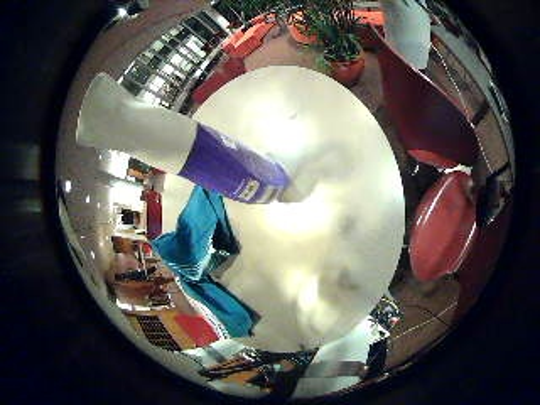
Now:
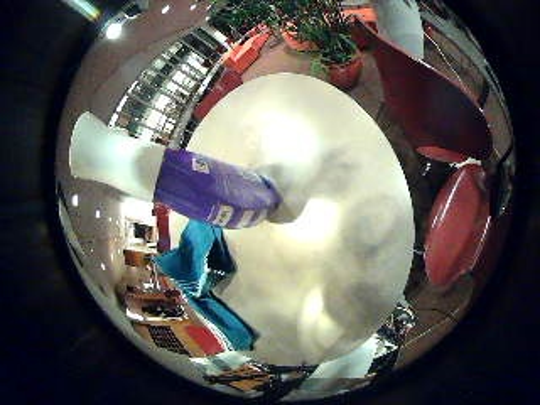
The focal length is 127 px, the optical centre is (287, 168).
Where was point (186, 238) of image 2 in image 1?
[182, 222]
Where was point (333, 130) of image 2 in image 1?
[341, 124]
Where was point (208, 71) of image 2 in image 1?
[206, 55]
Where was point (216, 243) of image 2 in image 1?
[220, 225]
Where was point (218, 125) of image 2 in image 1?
[221, 110]
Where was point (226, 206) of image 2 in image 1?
[254, 181]
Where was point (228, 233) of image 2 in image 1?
[232, 215]
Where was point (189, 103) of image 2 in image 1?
[184, 87]
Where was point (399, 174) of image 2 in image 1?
[395, 166]
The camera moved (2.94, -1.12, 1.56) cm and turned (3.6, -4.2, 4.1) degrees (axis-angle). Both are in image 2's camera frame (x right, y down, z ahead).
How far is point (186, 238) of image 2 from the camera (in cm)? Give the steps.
Same point in image 1: (182, 222)
Lens distortion: too large to triangulate
Estimated depth ≈ 28.7 cm
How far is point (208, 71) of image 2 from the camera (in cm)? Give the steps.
Same point in image 1: (206, 55)
Lens distortion: too large to triangulate
Estimated depth ≈ 375.7 cm
